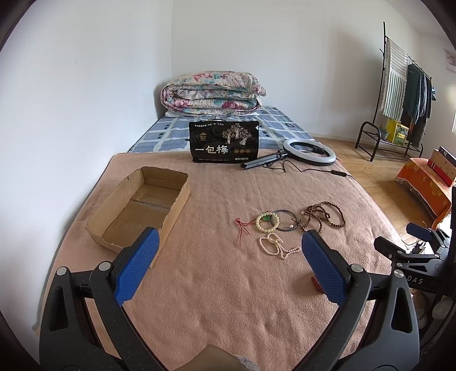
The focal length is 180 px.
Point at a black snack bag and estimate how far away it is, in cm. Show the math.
Pixel: (224, 142)
Opposite edges: (188, 140), (259, 142)
Apparent size = √((259 - 188)² + (142 - 140)²) = 71 px
True size ≈ 24.5 cm
Depth = focal length · true size / apparent size = 180 · 24.5 / 71 = 62.1 cm
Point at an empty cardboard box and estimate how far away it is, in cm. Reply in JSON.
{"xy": [142, 205], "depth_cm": 42.6}
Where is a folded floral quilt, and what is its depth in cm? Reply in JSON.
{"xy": [212, 94], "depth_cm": 113.7}
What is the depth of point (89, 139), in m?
0.458
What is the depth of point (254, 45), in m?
1.303
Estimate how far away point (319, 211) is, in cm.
43.0
